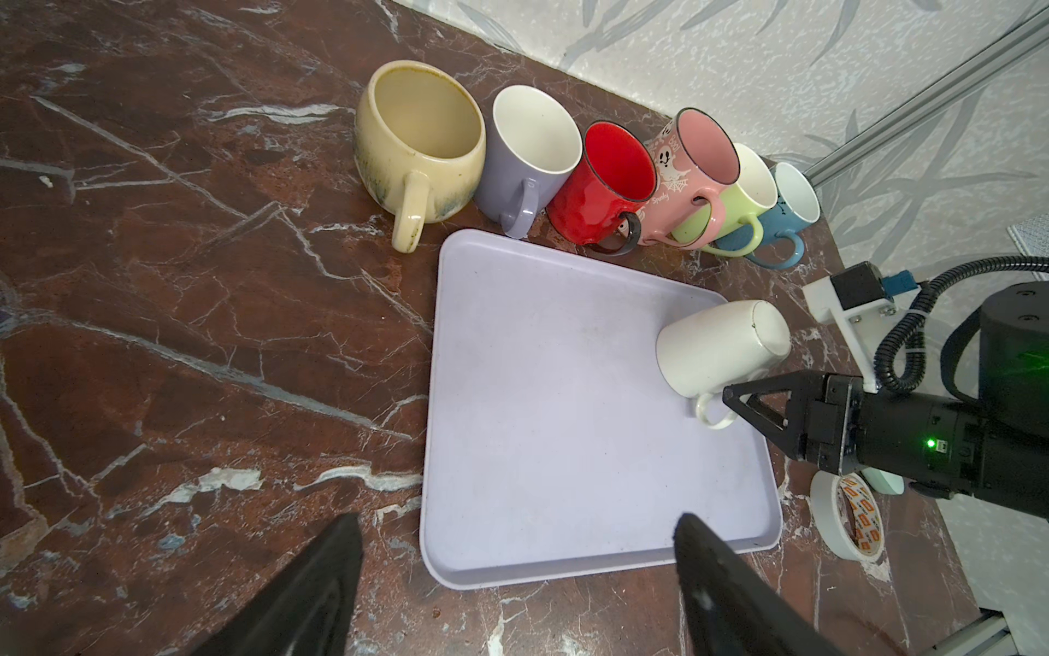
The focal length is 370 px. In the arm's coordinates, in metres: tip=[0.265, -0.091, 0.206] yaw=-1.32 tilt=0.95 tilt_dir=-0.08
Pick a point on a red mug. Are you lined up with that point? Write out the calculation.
Red mug: pixel (610, 194)
Spot straight below the gripper: (402, 516)
Gap right in the image: about 0.142 m
Gap up in the image: about 0.248 m
Image right, in the arm's axes = (cos(yaw), sin(yaw)) = (cos(-1.32), sin(-1.32)) = (0.248, -0.969)
Image up, in the arm's axes = (-sin(yaw), cos(yaw)) = (0.969, 0.248)
Move = gap right * image right + gap up * image up = 0.142 * (0.248, -0.969) + 0.248 * (0.969, 0.248) = (0.276, -0.076) m
Goal = tip + move = (0.265, -0.091) + (0.276, -0.076) = (0.541, -0.167) m
Distance to move = sqrt(0.276^2 + (-0.076)^2) = 0.286 m
Lined up (within 0.02 m)? 0.286 >= 0.02, so no
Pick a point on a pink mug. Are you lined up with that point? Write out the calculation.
Pink mug: pixel (701, 185)
Spot straight below the gripper: (402, 516)
Gap right in the image: about 0.232 m
Gap up in the image: about 0.268 m
Image right, in the arm's axes = (cos(yaw), sin(yaw)) = (cos(-1.32), sin(-1.32)) = (0.248, -0.969)
Image up, in the arm's axes = (-sin(yaw), cos(yaw)) = (0.969, 0.248)
Move = gap right * image right + gap up * image up = 0.232 * (0.248, -0.969) + 0.268 * (0.969, 0.248) = (0.317, -0.158) m
Goal = tip + move = (0.265, -0.091) + (0.317, -0.158) = (0.582, -0.249) m
Distance to move = sqrt(0.317^2 + (-0.158)^2) = 0.354 m
Lined up (within 0.02 m)? 0.354 >= 0.02, so no
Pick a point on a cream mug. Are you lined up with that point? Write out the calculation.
Cream mug: pixel (417, 124)
Spot straight below the gripper: (402, 516)
Gap right in the image: about -0.030 m (measured in the arm's xy plane; from this camera angle, the point appears right of the landing spot)
Gap up in the image: about 0.287 m
Image right, in the arm's axes = (cos(yaw), sin(yaw)) = (cos(-1.32), sin(-1.32)) = (0.248, -0.969)
Image up, in the arm's axes = (-sin(yaw), cos(yaw)) = (0.969, 0.248)
Move = gap right * image right + gap up * image up = -0.030 * (0.248, -0.969) + 0.287 * (0.969, 0.248) = (0.271, 0.100) m
Goal = tip + move = (0.265, -0.091) + (0.271, 0.100) = (0.536, 0.009) m
Distance to move = sqrt(0.271^2 + 0.100^2) = 0.289 m
Lined up (within 0.02 m)? 0.289 >= 0.02, so no
